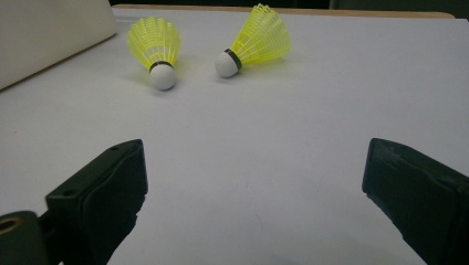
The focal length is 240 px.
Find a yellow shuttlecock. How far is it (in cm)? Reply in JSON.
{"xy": [154, 41], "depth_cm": 26.6}
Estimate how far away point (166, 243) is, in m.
0.137
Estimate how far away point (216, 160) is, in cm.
18.0
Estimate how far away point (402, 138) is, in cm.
17.7
